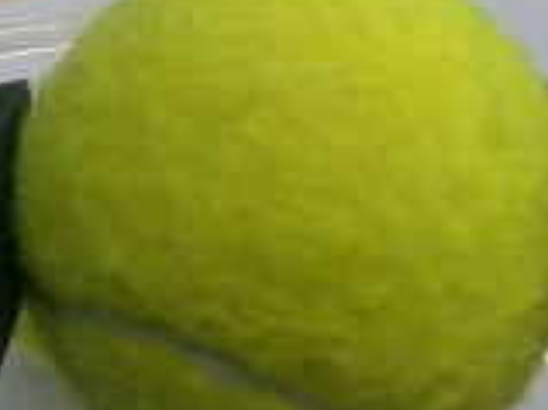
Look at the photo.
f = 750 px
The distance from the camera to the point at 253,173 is 3 in.
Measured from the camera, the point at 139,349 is 3 in away.
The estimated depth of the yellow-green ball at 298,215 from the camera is 3 in.
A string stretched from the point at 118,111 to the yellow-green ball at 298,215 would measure 1 in.
